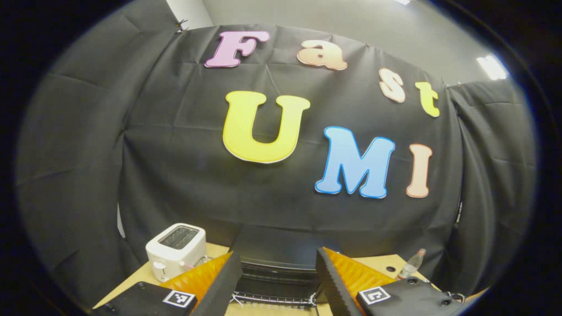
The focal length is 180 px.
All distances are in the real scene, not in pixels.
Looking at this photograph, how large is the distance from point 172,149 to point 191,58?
1.862 ft

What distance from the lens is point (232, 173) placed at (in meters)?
0.698

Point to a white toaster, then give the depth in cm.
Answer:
(175,249), 35.5 cm

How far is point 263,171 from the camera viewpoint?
0.708 metres

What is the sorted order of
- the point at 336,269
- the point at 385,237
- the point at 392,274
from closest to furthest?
1. the point at 336,269
2. the point at 392,274
3. the point at 385,237

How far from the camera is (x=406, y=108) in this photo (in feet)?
2.379

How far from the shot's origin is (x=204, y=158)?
0.688 m

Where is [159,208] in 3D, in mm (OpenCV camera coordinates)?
(-578, 258, 660)

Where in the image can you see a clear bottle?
(412, 264)

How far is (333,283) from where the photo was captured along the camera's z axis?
0.250 ft

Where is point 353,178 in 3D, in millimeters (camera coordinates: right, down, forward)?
(319, 95, 724)

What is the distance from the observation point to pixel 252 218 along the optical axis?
0.695 meters

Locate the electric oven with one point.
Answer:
(279,272)

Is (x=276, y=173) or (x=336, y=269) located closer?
(x=336, y=269)

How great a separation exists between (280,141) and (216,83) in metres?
0.439

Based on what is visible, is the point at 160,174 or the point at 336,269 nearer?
the point at 336,269

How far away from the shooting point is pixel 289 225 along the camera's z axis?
0.704 metres

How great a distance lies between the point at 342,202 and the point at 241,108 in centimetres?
64.2

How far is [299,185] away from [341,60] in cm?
74.7

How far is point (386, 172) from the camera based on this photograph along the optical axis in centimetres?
72.1
